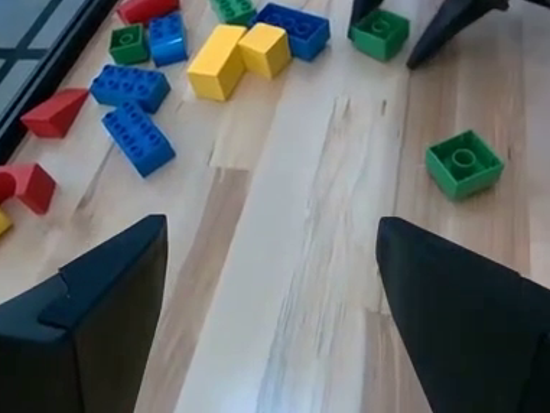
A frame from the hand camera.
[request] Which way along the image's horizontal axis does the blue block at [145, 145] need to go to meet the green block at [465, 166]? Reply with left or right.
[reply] Right.
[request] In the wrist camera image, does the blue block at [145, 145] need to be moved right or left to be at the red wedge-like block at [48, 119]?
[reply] Left.
